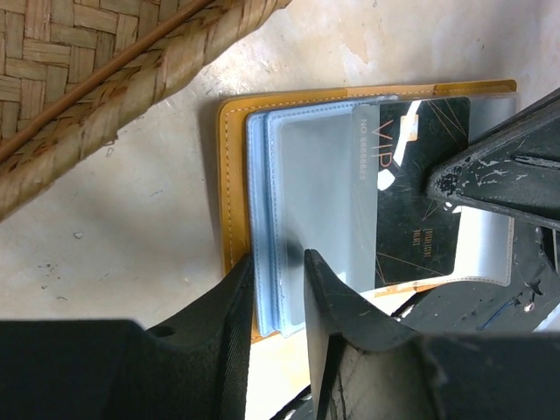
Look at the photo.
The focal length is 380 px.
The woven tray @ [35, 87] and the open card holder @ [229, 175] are 6.3 cm apart.
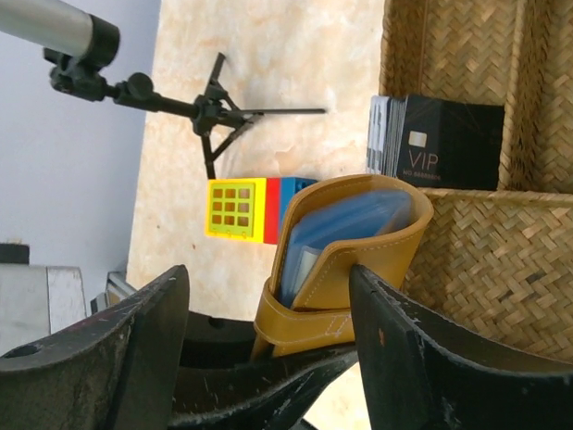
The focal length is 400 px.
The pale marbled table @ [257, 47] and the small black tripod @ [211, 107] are 10.7 cm apart.
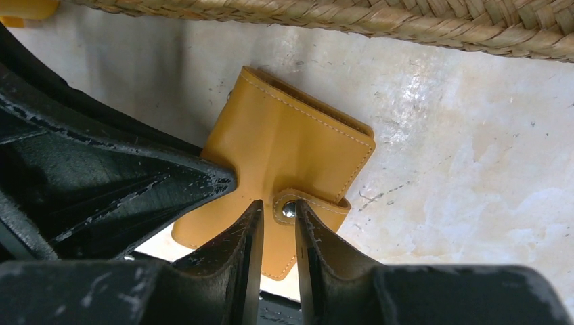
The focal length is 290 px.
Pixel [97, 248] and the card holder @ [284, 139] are 9.5 cm apart.
